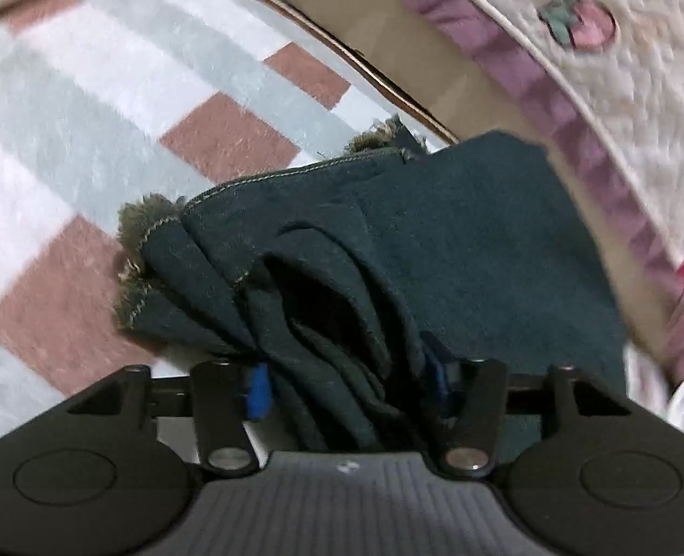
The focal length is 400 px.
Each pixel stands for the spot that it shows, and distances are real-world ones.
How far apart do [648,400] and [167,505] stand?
0.69m

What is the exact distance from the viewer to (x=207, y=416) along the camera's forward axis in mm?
78

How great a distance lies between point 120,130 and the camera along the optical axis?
7.80 inches

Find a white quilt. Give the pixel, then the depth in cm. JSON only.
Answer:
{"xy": [639, 49], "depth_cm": 27.6}

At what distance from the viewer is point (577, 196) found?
0.43 m

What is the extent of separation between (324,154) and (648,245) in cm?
45.5

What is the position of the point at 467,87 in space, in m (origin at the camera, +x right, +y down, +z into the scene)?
(0.135, -0.202, 0.384)

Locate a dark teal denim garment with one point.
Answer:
[450,238]

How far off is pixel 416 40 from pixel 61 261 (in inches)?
14.89

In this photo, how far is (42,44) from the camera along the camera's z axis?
17.9 cm

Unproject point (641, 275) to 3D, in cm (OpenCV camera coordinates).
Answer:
(43.6, 0.6, 47.1)

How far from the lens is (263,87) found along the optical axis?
0.28 metres

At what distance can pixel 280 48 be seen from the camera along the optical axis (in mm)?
316

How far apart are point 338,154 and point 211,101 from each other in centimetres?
10.3

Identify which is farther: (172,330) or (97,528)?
(172,330)

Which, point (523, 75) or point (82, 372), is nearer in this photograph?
point (82, 372)

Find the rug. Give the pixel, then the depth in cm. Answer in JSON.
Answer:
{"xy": [72, 141], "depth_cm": 17.8}

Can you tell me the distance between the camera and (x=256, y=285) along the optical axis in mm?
137

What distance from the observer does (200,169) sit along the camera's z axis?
22.2 centimetres

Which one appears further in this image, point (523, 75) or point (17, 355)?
point (523, 75)
